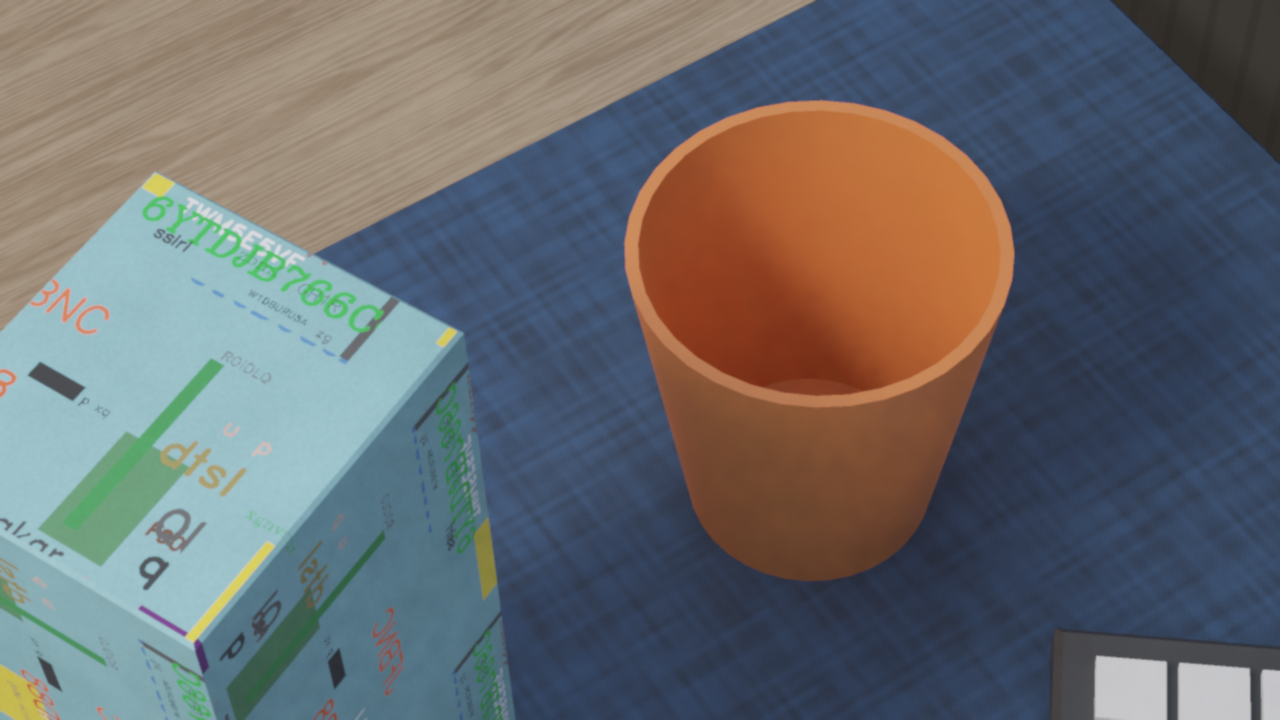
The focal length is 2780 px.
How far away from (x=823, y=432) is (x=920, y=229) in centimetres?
7.4

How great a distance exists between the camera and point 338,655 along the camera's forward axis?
492mm

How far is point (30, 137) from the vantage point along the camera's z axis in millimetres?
1569

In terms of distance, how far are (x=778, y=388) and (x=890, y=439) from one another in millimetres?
94

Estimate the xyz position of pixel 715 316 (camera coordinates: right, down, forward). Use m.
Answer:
(0.018, -0.011, 0.678)

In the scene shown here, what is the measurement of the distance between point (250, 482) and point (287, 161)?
3.643ft

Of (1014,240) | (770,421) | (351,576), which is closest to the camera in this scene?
(351,576)

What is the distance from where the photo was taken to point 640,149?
0.759 meters

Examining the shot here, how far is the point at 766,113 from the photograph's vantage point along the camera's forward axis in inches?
25.31

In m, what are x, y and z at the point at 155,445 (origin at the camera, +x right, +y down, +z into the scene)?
(-0.081, 0.014, 0.464)

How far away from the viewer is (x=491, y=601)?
0.545 m

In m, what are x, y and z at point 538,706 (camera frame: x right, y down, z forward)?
(-0.024, 0.082, 0.659)

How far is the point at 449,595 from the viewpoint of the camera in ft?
1.721

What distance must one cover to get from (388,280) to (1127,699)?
0.743ft

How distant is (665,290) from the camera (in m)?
0.649

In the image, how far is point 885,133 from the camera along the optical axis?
643 millimetres

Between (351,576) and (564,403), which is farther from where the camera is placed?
(564,403)

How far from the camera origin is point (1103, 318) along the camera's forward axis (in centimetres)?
72.1

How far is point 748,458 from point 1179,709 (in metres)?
0.115

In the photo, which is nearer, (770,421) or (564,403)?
(770,421)

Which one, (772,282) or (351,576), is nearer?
(351,576)

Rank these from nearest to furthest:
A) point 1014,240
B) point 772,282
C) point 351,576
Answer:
point 351,576
point 772,282
point 1014,240

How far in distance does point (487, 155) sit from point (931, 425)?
0.952m
